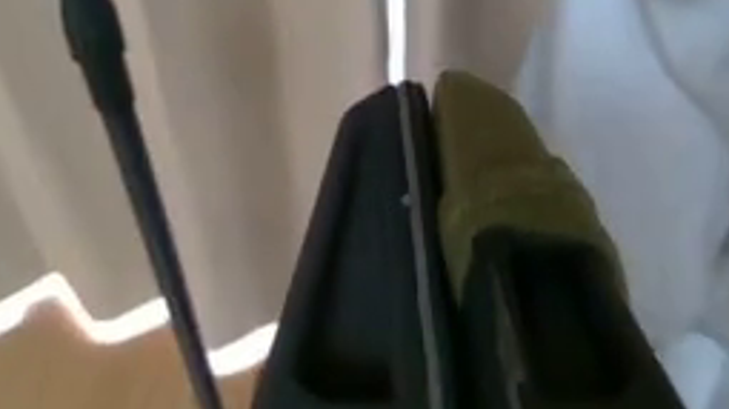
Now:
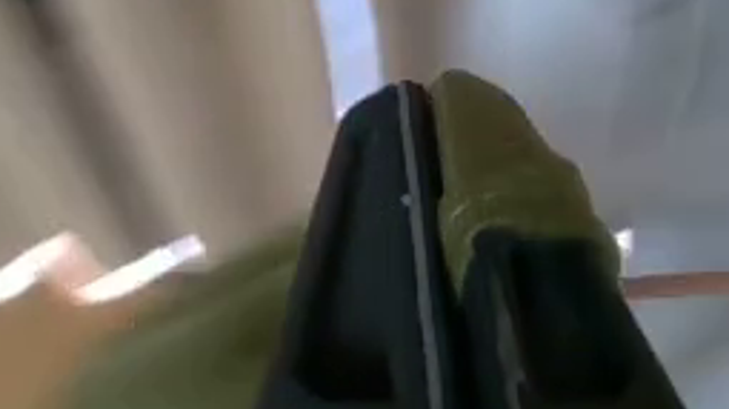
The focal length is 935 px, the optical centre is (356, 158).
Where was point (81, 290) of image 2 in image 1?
[87, 330]
